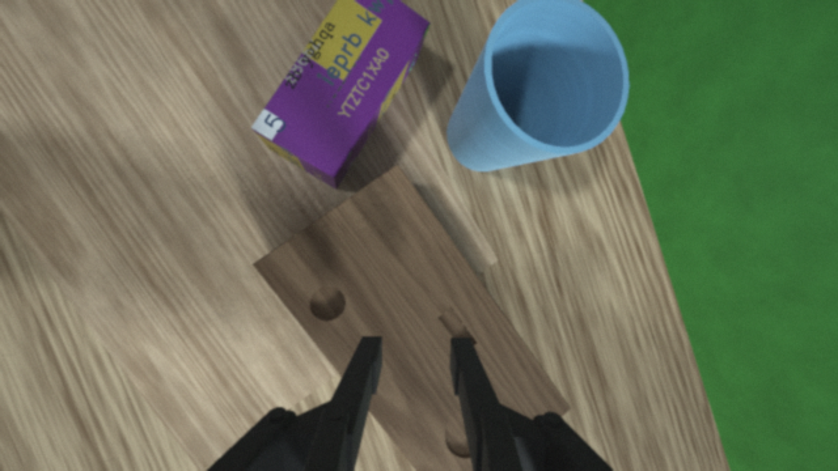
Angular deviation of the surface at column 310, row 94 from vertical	90 degrees
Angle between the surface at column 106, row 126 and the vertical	90 degrees
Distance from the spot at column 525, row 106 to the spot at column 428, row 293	13.4 centimetres
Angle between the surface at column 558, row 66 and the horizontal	83 degrees
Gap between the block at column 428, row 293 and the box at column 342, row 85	1.3 centimetres
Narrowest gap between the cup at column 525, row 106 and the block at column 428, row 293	4.1 centimetres
